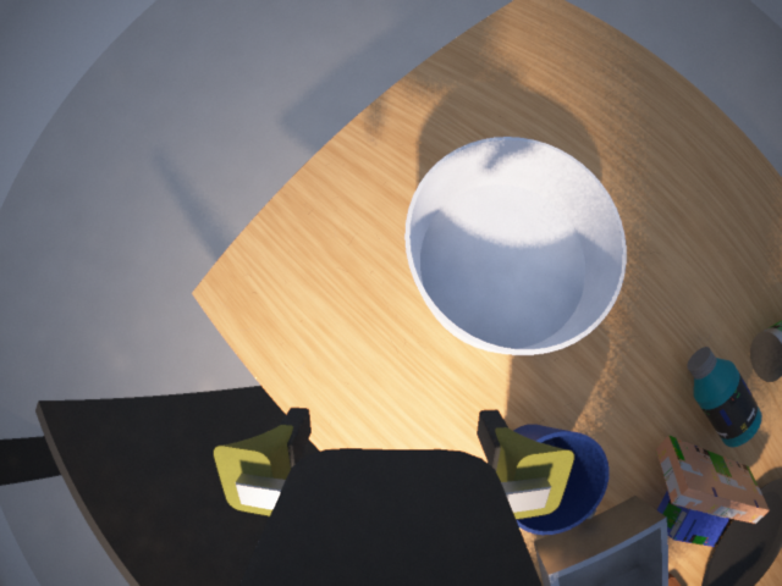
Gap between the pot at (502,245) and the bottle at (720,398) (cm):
13.2 centimetres
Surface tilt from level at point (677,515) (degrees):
90 degrees
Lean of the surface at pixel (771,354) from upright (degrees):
0 degrees
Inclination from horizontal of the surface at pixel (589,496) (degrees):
82 degrees
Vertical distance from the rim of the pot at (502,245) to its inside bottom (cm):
7.2 centimetres
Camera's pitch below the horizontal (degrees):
76 degrees
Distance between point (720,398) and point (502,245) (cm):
26.2 centimetres
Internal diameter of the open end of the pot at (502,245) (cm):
16.0 centimetres
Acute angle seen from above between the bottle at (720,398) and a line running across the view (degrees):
47 degrees
